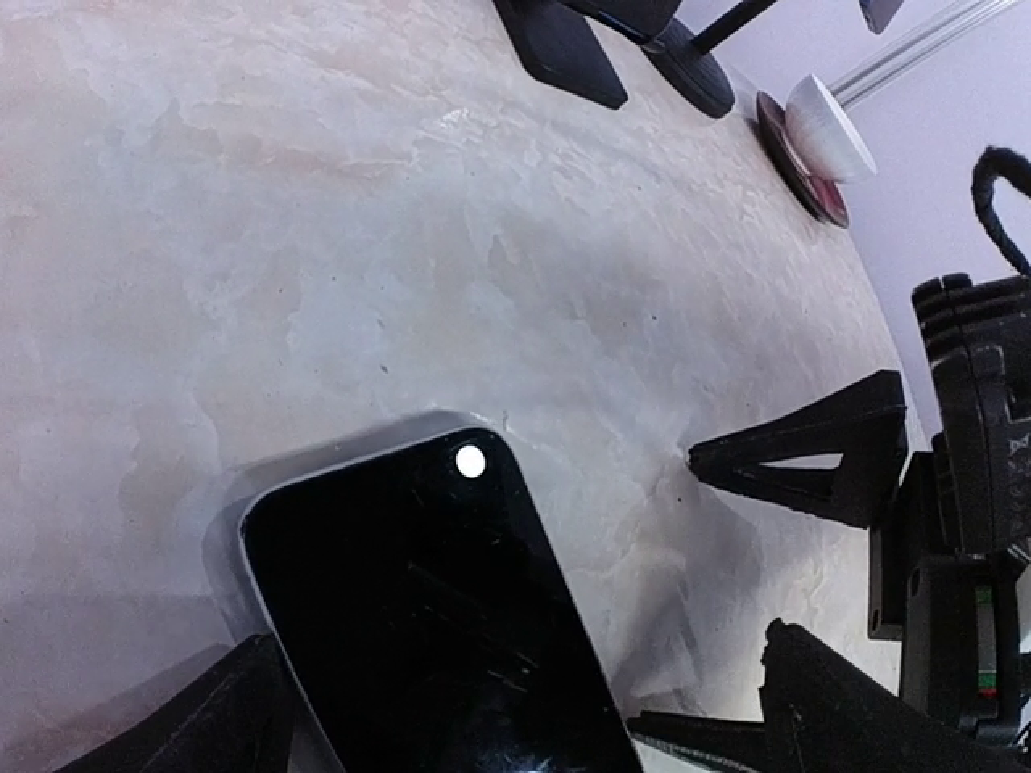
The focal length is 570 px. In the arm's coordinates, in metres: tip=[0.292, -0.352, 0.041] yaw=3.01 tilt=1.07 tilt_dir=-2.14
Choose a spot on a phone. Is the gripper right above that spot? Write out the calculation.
Phone: at (406, 575)
Going straight down, the gripper lands at: (444, 666)
Error right in the picture ≈ -0.010 m
Error up in the picture ≈ 0.020 m
Picture right, in the arm's axes = (cos(yaw), sin(yaw)) = (cos(3.01), sin(3.01)) = (-0.991, 0.131)
Picture up, in the arm's axes = (-sin(yaw), cos(yaw)) = (-0.131, -0.991)
Move = error right × picture right + error up × picture up = -0.010 × (-0.991, 0.131) + 0.020 × (-0.131, -0.991) = (0.007, -0.021) m
Target = tip + move = (0.292, -0.352) + (0.007, -0.021) = (0.299, -0.373) m
Length of the move = √(0.007² + (-0.021)²) = 0.022 m
Lined up (within 0.02 m)? 0.022 ≥ 0.02, so no
